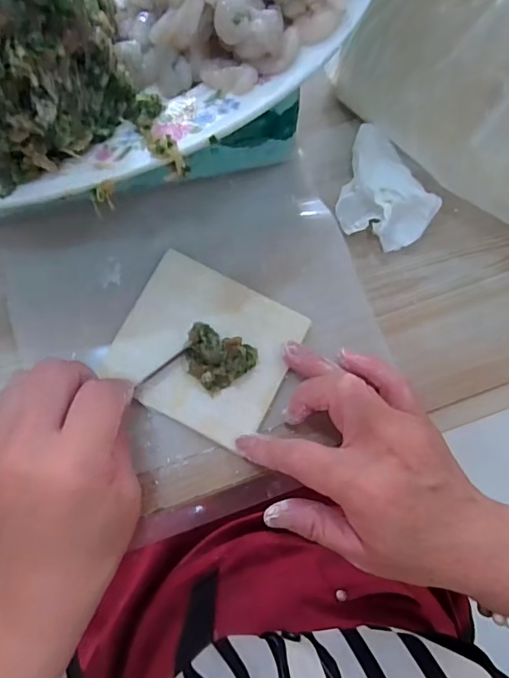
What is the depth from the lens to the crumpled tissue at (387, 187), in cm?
30.4
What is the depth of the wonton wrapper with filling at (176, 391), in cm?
29.0
